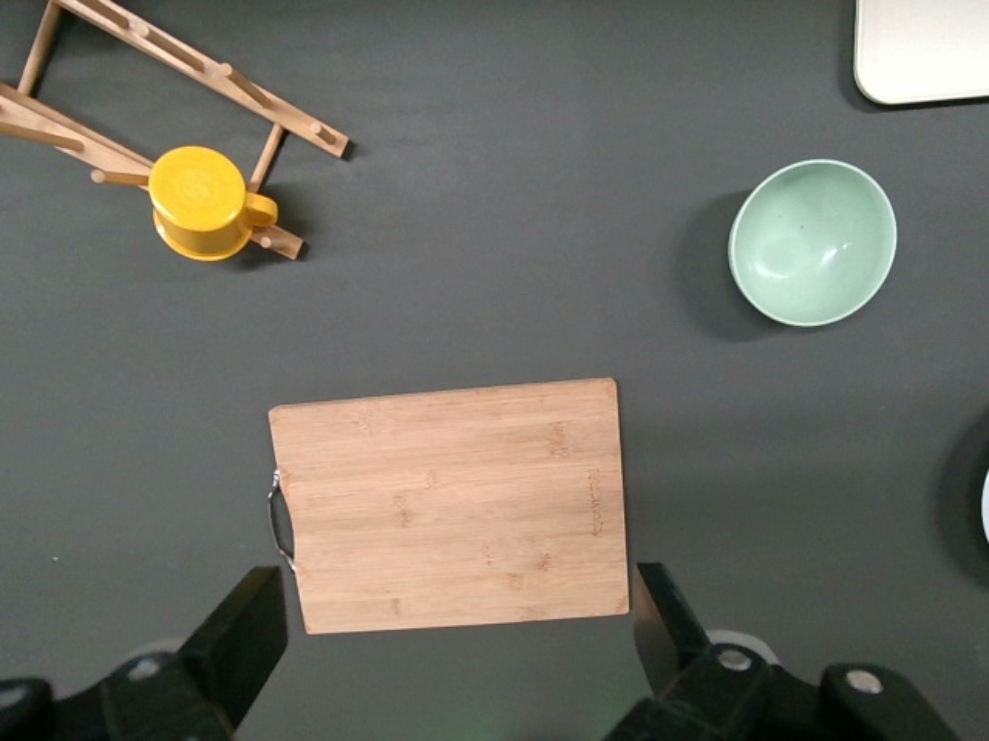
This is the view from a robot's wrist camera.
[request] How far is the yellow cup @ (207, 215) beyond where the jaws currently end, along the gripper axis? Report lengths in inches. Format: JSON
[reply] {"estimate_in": 11.7}
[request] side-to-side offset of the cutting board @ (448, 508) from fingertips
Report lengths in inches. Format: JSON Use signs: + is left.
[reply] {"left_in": 1.5}
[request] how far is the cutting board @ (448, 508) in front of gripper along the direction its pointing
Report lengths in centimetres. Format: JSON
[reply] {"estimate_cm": 40.8}
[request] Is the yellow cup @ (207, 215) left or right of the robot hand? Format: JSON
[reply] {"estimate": "left"}
